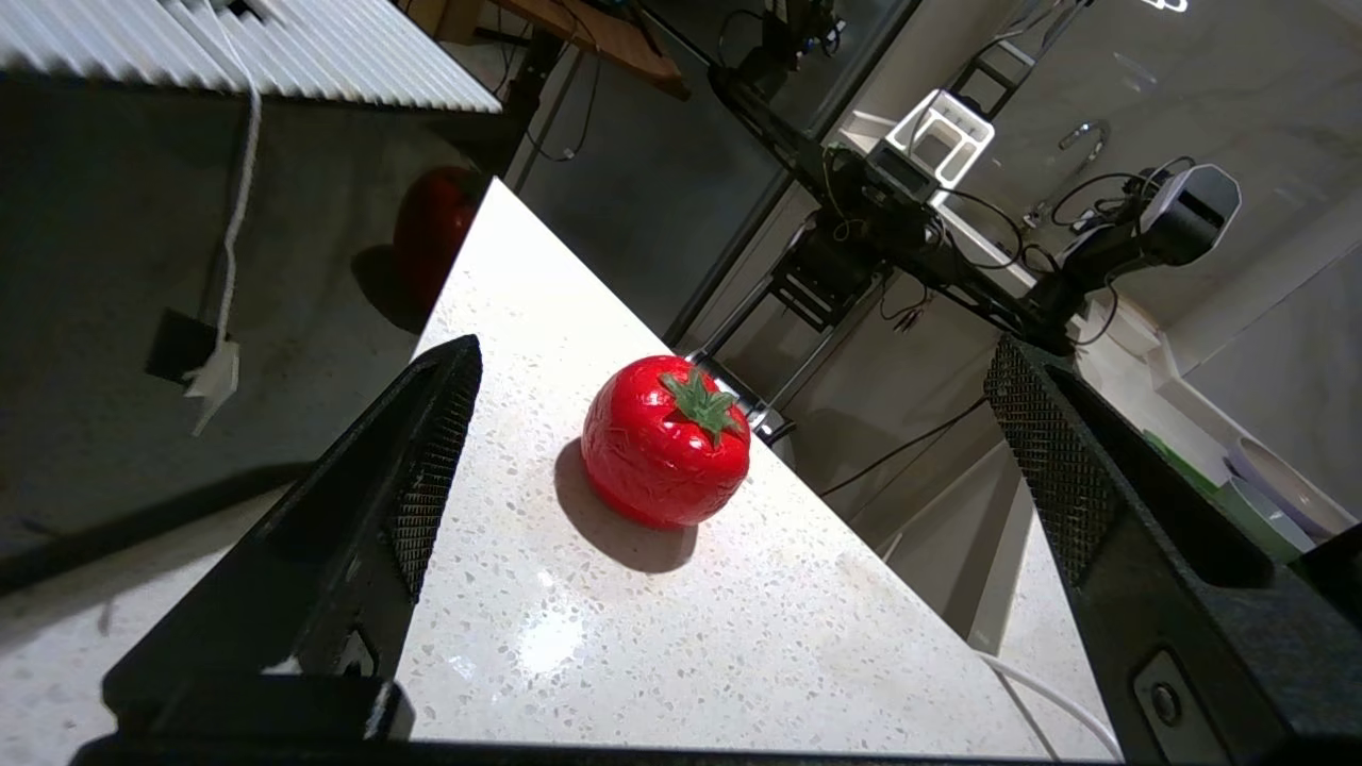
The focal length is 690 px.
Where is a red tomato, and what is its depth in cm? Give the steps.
Position in the image: (665, 442)
Endpoints: (599, 391), (730, 498)
Size in pixels = √((730 - 599)² + (498 - 391)²) = 169 px
True size ≈ 7.3 cm
Distance from the camera = focal length × true size / size in pixels = 690 × 7.3 / 169 = 29.8 cm
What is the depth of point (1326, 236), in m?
1.196
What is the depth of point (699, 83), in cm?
143.1
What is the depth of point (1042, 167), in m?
1.632
